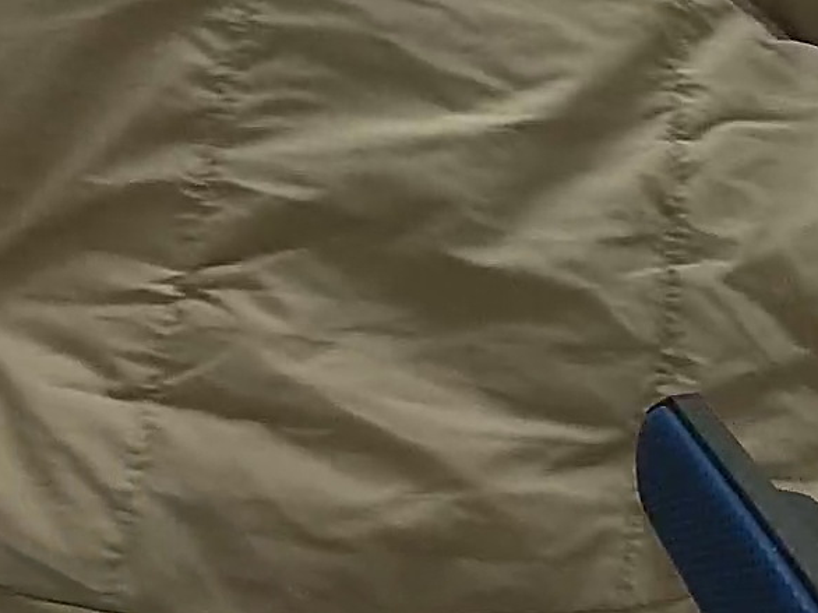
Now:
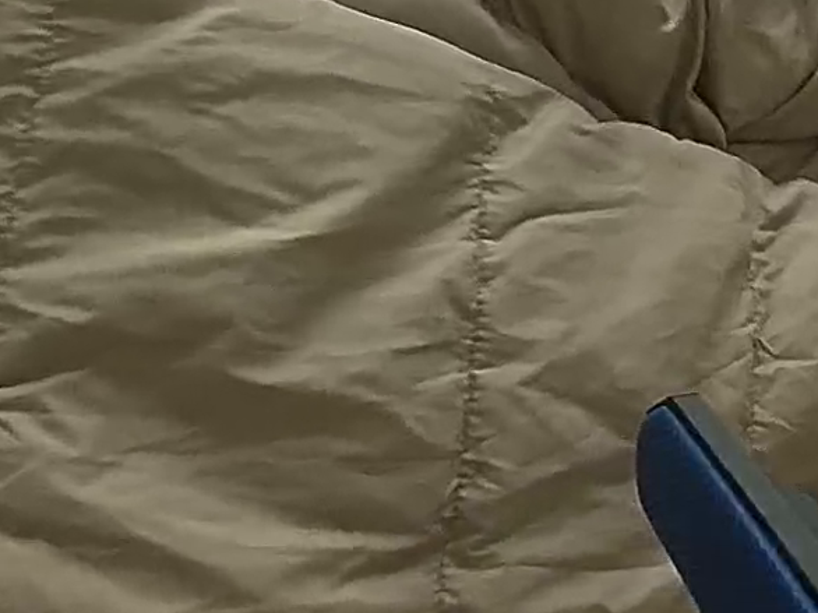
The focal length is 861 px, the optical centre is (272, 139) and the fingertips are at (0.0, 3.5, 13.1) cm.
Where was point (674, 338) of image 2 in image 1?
out of view
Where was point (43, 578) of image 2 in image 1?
[252, 459]
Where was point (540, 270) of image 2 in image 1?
[733, 172]
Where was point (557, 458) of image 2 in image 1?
[747, 358]
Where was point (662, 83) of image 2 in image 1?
out of view
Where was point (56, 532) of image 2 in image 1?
[267, 412]
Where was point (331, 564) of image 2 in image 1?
[539, 452]
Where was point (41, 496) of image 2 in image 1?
[253, 375]
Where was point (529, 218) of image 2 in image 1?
[721, 122]
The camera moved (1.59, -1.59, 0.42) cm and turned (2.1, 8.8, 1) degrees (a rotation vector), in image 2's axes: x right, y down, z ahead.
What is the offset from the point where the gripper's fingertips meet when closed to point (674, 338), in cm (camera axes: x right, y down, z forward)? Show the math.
In image 1: out of view, so can't triangulate
Estimated depth ≈ 18.1 cm
Right of the camera ≈ 9.3 cm
Down from the camera ≈ 4.6 cm
From the fingertips = (right, down, depth) - fingertips = (9.3, 4.6, 18.1) - (0.0, 3.5, 13.1) = (9.3, 1.1, 5.0) cm
Between the fingers? no
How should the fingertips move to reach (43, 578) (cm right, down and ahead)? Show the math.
In image 1: (252, 459)
Lens distortion: too large to triangulate
Estimated depth ≈ 13.9 cm
Right of the camera ≈ -4.2 cm
Down from the camera ≈ 8.0 cm
From the fingertips = (right, down, depth) - fingertips = (-4.2, 8.0, 13.9) - (0.0, 3.5, 13.1) = (-4.2, 4.5, 0.8) cm
Between the fingers? no
